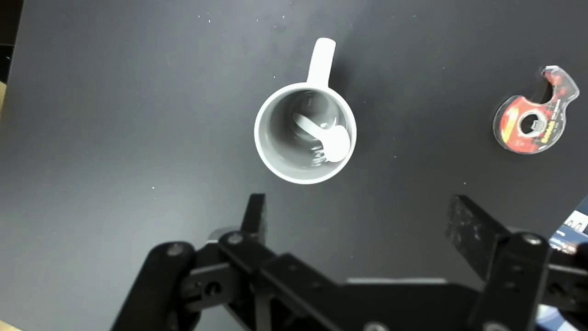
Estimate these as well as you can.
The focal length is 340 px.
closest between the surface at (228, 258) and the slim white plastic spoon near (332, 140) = surface at (228, 258)
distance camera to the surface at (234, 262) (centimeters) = 11
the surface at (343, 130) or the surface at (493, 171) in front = surface at (343, 130)
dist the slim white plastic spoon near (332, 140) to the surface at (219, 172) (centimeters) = 20
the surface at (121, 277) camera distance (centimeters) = 50
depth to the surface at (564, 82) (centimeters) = 35
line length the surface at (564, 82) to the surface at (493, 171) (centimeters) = 11
